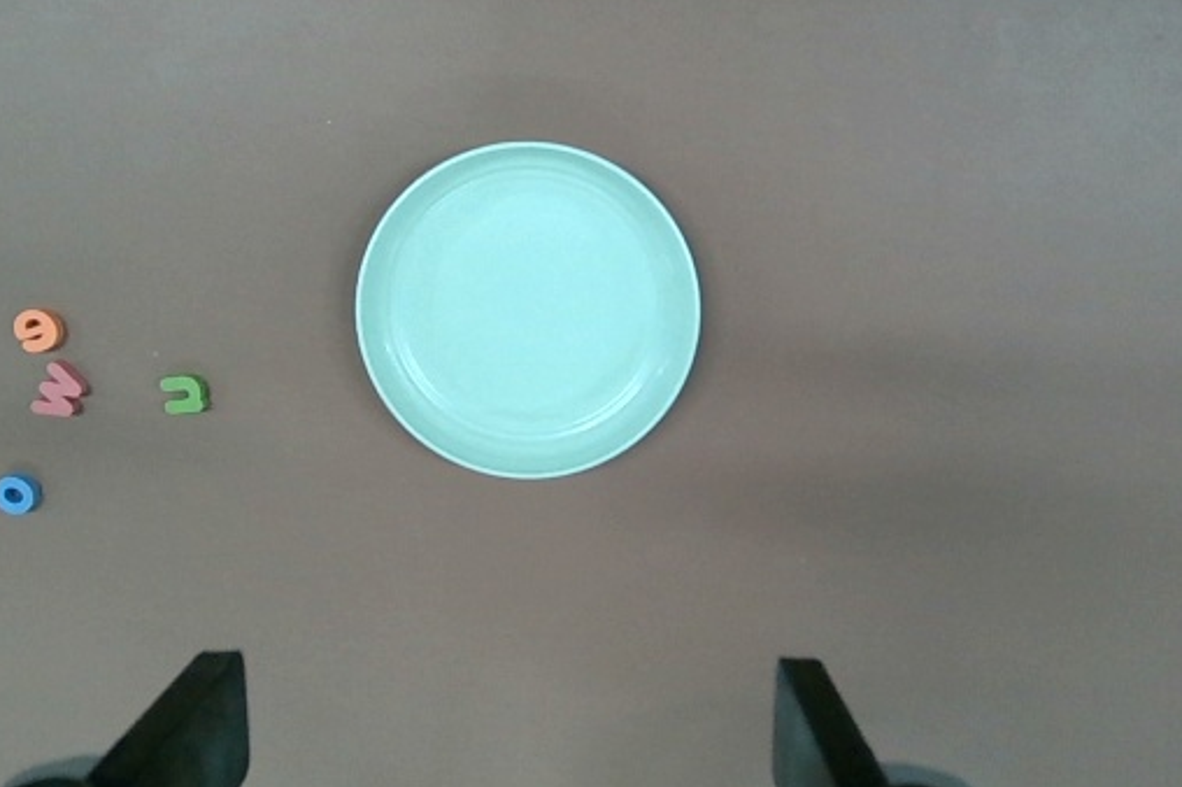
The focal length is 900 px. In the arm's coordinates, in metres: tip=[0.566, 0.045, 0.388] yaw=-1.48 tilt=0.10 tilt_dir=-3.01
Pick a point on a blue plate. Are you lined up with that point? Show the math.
Blue plate: pixel (529, 299)
Where the gripper would land: (550, 314)
Gap right in the image ~ -0.012 m
Gap up in the image ~ 0.010 m
Image right, in the arm's axes = (cos(yaw), sin(yaw)) = (cos(-1.48), sin(-1.48)) = (0.091, -0.996)
Image up, in the arm's axes = (-sin(yaw), cos(yaw)) = (0.996, 0.091)
Move = gap right * image right + gap up * image up = -0.012 * (0.091, -0.996) + 0.010 * (0.996, 0.091) = (0.009, 0.013) m
Target = tip + move = (0.566, 0.045) + (0.009, 0.013) = (0.575, 0.058) m
Length of the move = sqrt(0.009**2 + 0.013**2) = 0.016 m
Lined up (within 0.02 m)? 0.016 < 0.02, so yes
